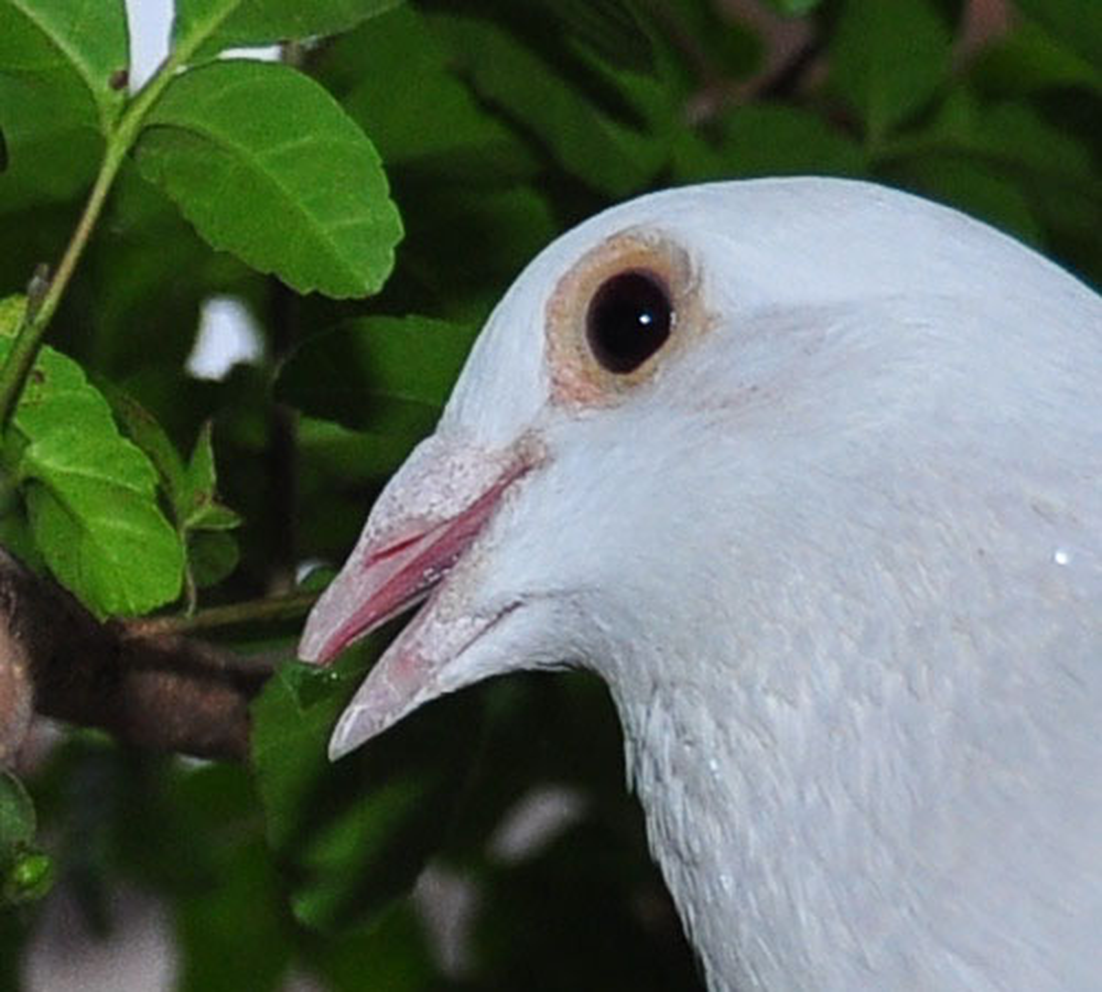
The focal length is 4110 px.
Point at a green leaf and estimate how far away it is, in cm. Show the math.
Location: (355, 794)
Opposite edges: (340, 662), (364, 922)
Size in the image = √((364 − 340)² + (922 − 662)²) = 261 px
Real size ≈ 2.5 cm
Depth = focal length × real size ÷ size in the image = 4110 × 2.5 ÷ 261 = 39.4 cm
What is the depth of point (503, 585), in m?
0.346
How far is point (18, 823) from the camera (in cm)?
33.1
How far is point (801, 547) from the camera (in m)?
0.344
